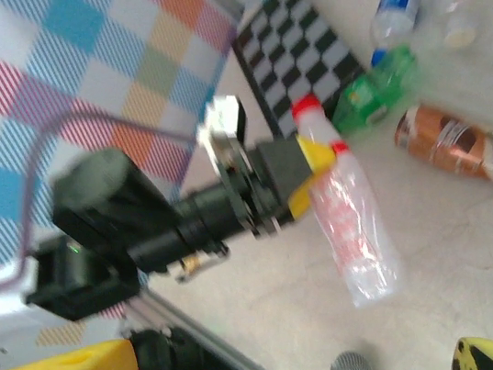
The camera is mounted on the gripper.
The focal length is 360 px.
(1) Which way should the brown-labelled bottle at <457, 147> slide to get farther from the centre of the photo, left or right?
Solution: right
(2) Suppose the brown-labelled bottle at <457, 147> gets bumped leftward in the photo. Does that move it toward the centre?
Solution: yes
